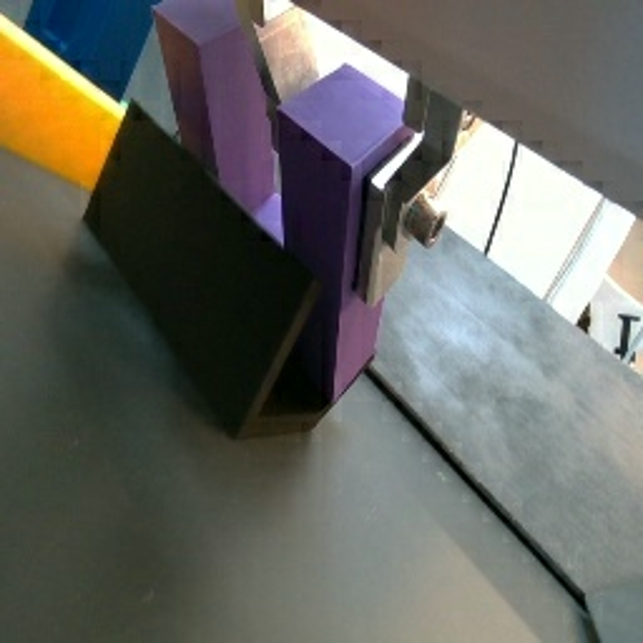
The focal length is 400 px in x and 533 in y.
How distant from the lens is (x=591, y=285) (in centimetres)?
47.5

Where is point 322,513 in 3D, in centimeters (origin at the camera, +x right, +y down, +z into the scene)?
(0.3, 4.9, 13.5)

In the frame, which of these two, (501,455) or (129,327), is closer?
(129,327)

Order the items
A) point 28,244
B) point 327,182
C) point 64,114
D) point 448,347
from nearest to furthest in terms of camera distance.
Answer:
point 327,182 → point 28,244 → point 64,114 → point 448,347

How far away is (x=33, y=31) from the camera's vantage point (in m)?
0.30

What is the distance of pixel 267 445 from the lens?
144 millimetres

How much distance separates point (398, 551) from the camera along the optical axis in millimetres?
151

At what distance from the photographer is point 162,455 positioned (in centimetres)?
10.3

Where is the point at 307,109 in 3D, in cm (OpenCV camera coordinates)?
(-0.2, -4.6, 11.2)

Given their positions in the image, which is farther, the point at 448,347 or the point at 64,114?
the point at 448,347

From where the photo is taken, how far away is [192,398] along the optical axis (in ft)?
0.44

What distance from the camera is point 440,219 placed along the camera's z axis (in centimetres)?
10.8

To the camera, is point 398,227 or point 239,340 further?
point 239,340

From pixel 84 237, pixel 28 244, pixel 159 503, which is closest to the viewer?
pixel 159 503

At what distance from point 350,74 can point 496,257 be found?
446 mm

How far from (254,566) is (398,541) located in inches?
3.18

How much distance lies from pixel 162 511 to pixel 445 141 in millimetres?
94

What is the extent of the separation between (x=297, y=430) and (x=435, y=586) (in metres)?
0.07

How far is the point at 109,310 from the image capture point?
0.14 m

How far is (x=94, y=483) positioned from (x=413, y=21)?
0.09 m

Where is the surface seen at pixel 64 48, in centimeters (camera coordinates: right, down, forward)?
(-18.5, -15.3, 28.8)

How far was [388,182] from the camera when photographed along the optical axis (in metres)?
0.11

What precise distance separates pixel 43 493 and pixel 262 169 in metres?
0.13
